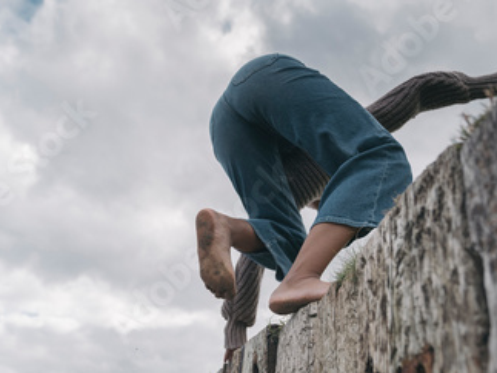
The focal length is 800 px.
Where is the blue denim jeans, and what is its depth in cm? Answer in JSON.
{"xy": [316, 131], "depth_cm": 186.7}
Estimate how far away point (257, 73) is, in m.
1.994
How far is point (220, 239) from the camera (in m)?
1.926
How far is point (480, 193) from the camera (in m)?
1.092
